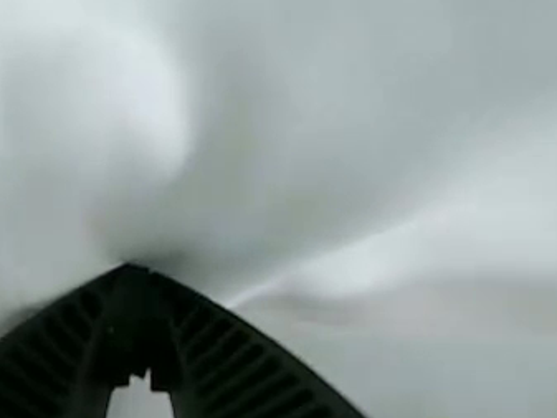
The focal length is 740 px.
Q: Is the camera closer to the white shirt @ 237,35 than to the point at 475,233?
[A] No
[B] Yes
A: B
